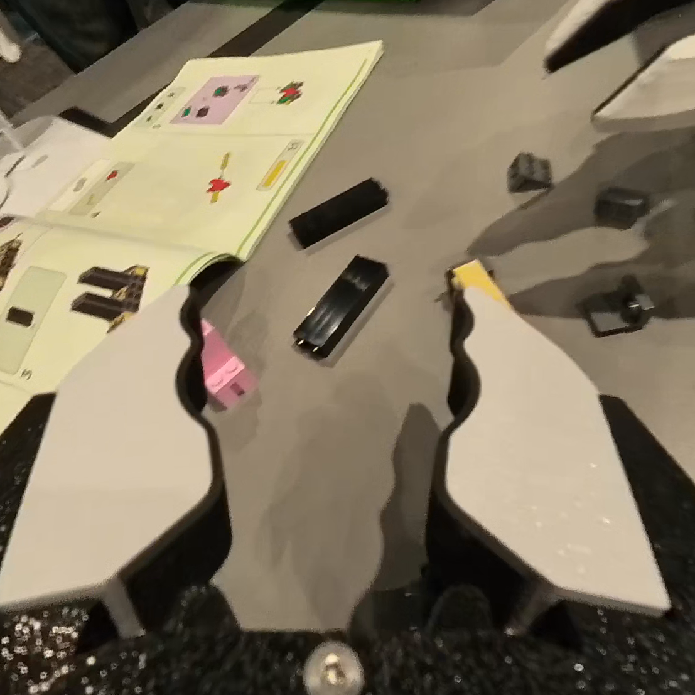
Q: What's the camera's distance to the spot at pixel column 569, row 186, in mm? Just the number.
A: 228
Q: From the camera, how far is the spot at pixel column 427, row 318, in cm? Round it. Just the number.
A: 21
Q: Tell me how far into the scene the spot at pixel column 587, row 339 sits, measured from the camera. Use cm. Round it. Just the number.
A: 18
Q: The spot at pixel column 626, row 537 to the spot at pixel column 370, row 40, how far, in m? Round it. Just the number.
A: 0.38
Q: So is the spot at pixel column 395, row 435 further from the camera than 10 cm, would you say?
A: Yep.
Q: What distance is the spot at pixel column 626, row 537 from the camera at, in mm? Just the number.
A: 70
